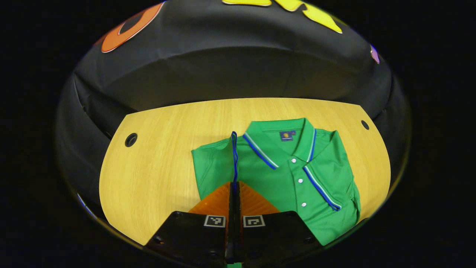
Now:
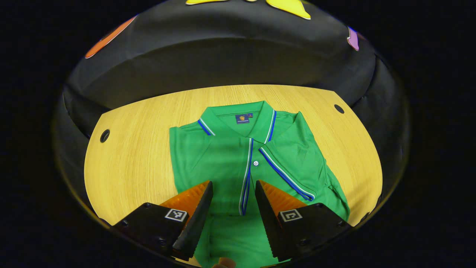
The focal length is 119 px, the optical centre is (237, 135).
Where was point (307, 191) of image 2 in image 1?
[336, 203]
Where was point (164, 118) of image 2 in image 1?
[203, 128]
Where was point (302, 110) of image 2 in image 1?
[336, 127]
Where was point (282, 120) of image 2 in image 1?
[321, 139]
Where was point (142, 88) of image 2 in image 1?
[175, 92]
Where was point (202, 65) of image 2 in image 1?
[243, 75]
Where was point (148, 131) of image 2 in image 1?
[186, 142]
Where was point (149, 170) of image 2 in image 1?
[188, 183]
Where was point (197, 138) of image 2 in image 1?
[243, 153]
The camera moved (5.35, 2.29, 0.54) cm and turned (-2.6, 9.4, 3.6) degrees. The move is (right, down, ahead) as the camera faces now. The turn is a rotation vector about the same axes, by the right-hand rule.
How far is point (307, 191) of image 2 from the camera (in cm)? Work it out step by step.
In image 1: (336, 203)
Lens distortion: too large to triangulate
Depth by eye ≈ 15.0 cm
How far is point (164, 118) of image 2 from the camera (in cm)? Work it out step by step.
In image 1: (203, 128)
Lens distortion: too large to triangulate
Depth by eye ≈ 24.4 cm
